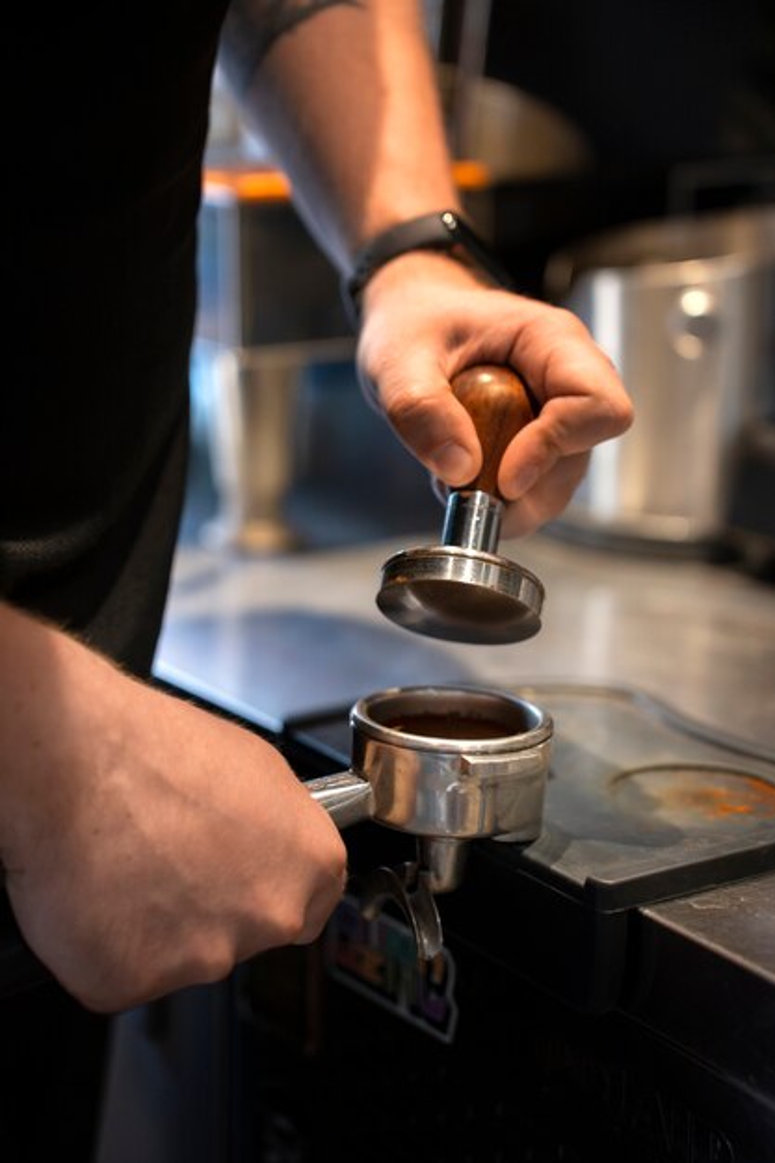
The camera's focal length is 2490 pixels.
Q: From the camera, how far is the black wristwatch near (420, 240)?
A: roughly 93.8 centimetres
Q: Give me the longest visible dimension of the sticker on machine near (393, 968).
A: roughly 6.0 centimetres
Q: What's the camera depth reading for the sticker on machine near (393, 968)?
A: roughly 92.4 centimetres
